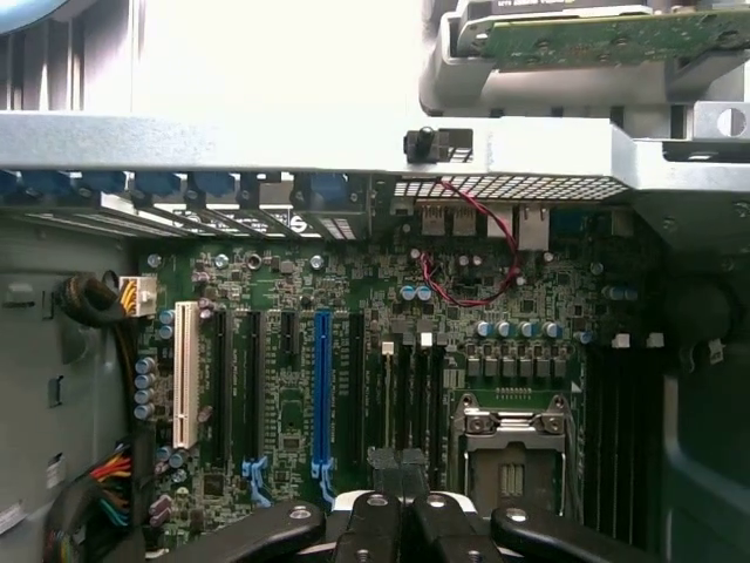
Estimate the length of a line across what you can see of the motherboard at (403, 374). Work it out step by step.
True span ≈ 27.3 cm
Opposite edges: (137, 394), (585, 361)
Span in pixels = √((585 - 137)² + (394 - 361)²) = 449 px
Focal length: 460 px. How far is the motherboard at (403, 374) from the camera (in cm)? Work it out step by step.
Depth = focal length · true span / span in pixels = 460 · 27.3 / 449 = 28.0 cm
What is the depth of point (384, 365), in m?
0.281
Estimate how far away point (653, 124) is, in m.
0.302
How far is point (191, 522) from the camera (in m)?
0.282
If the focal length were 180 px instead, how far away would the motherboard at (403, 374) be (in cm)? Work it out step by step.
Depth = focal length · true span / span in pixels = 180 · 27.3 / 449 = 10.9 cm
